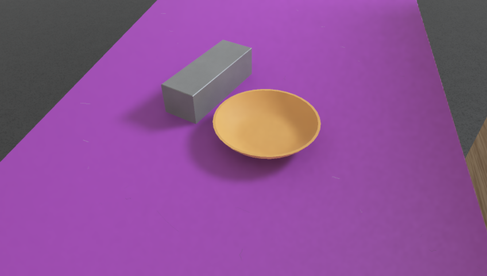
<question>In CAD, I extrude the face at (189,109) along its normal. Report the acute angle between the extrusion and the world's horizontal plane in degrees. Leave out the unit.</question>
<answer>0</answer>
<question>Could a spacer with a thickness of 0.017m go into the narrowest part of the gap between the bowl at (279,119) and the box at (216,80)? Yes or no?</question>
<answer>yes</answer>
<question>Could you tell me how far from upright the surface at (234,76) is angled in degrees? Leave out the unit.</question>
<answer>0</answer>
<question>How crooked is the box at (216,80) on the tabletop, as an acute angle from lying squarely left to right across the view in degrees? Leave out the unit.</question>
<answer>58</answer>
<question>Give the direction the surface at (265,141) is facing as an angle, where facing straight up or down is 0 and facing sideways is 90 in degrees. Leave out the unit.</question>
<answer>0</answer>
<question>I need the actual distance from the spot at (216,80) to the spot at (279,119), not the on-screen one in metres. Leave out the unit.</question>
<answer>0.100</answer>
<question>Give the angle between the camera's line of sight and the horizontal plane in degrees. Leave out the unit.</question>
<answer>41</answer>
